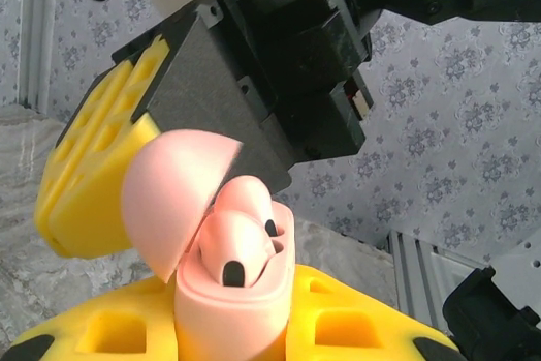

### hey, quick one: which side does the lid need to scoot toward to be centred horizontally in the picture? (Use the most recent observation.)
Right

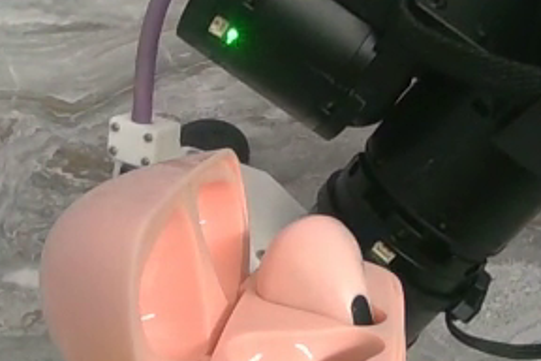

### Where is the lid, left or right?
Left

